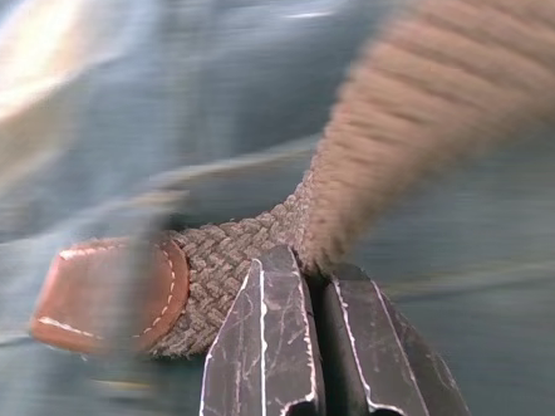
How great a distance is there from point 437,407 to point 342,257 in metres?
0.029

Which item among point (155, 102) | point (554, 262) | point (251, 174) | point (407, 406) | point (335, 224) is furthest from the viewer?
point (155, 102)

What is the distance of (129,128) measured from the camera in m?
0.189

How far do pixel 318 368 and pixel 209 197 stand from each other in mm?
86

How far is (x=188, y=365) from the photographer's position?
0.416ft

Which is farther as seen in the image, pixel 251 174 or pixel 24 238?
pixel 24 238

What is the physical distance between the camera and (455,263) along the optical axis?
0.106 meters

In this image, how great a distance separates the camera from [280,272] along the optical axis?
0.259 feet

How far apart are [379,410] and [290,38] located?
0.134 meters

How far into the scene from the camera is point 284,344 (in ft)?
0.217

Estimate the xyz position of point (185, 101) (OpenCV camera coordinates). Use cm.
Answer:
(-3.3, -3.9, 17.8)

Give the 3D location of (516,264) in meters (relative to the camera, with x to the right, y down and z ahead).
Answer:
(0.051, 0.012, 0.105)

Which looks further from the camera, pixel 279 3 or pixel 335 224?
pixel 279 3

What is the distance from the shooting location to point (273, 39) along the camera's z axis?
169 mm

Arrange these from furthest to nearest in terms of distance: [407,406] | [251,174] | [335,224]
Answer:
[251,174] > [335,224] > [407,406]

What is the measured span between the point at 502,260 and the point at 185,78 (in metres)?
0.128

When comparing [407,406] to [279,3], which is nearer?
[407,406]

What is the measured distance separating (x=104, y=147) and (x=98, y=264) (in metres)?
0.075

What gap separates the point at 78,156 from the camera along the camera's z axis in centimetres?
20.0

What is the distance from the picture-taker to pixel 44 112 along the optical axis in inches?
8.88

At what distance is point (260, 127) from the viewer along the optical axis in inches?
6.13

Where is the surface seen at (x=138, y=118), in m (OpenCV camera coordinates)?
(-0.053, -0.034, 0.188)

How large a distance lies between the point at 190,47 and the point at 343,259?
0.135 m
